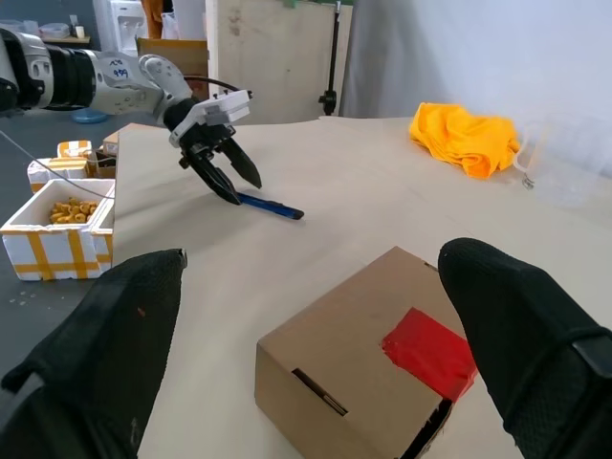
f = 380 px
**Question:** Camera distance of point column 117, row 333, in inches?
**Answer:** 2.5 inches.

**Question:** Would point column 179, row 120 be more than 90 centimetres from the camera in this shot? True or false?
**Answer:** False.

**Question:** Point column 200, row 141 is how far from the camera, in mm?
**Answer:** 439 millimetres.

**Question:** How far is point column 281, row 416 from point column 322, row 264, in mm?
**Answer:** 180 millimetres.

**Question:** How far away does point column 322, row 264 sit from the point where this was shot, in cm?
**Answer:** 38.1 centimetres.

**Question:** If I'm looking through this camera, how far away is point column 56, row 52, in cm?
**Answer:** 35.4 centimetres.

